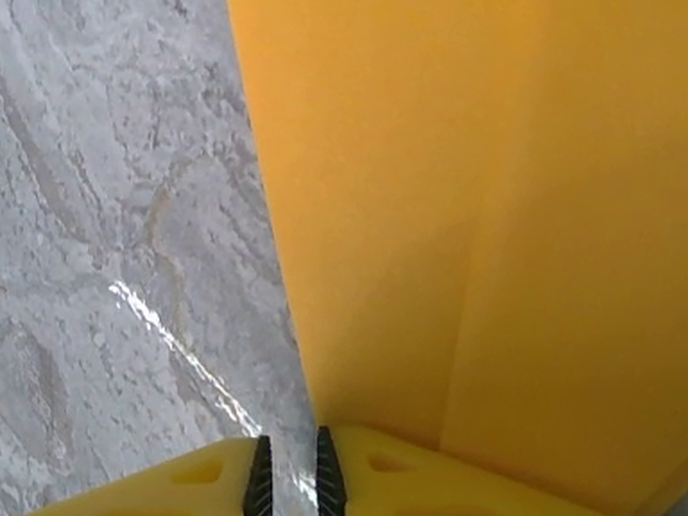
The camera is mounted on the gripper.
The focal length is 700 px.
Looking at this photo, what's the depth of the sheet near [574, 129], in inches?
3 inches
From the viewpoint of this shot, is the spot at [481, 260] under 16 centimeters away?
yes
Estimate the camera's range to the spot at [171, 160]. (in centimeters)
10 centimeters
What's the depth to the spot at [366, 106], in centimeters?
8 centimeters
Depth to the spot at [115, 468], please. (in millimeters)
130 millimeters
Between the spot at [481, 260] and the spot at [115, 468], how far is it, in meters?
0.09 meters
